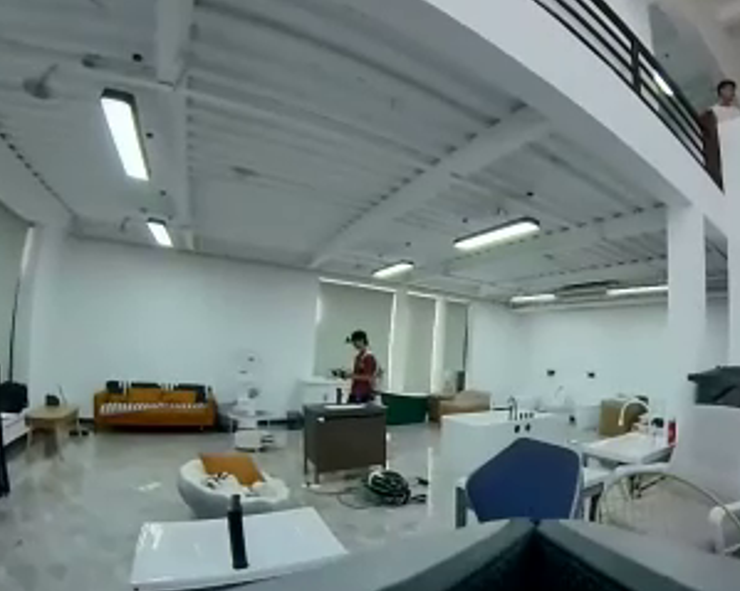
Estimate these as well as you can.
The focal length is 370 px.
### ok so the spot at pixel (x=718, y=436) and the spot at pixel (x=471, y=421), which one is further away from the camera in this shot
The spot at pixel (x=471, y=421) is further away.

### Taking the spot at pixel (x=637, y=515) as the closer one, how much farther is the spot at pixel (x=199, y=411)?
Looks like 15.3 feet.

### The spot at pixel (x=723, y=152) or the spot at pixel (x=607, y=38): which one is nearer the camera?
The spot at pixel (x=607, y=38), I think.

